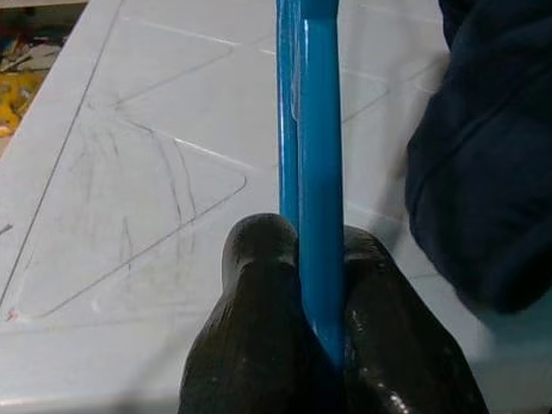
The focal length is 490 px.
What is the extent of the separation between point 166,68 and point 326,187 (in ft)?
0.823

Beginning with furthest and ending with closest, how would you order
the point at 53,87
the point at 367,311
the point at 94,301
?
1. the point at 53,87
2. the point at 94,301
3. the point at 367,311

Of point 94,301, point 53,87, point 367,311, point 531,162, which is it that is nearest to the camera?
point 367,311

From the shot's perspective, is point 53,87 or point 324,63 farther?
point 53,87

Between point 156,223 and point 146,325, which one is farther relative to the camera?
point 156,223

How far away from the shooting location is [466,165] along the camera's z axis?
144mm

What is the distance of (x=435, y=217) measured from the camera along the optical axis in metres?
0.148

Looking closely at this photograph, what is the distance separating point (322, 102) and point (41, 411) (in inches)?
4.71

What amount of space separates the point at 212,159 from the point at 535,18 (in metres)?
0.132

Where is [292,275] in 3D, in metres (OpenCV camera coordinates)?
(0.003, 0.010, 0.074)

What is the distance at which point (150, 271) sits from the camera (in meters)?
0.168

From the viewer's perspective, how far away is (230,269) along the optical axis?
8.2cm

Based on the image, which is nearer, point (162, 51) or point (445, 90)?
point (445, 90)

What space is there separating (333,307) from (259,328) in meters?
0.011

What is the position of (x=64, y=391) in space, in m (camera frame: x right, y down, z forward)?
(-0.059, 0.052, 0.135)

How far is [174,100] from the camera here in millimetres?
263

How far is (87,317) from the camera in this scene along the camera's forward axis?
15.3cm

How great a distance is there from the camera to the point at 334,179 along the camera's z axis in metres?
0.070

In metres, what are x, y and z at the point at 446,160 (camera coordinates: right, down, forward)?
(0.052, -0.014, 0.150)

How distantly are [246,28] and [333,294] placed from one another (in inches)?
12.18

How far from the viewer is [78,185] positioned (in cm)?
20.6

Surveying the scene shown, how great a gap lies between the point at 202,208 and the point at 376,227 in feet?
0.221

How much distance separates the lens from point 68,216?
191 mm
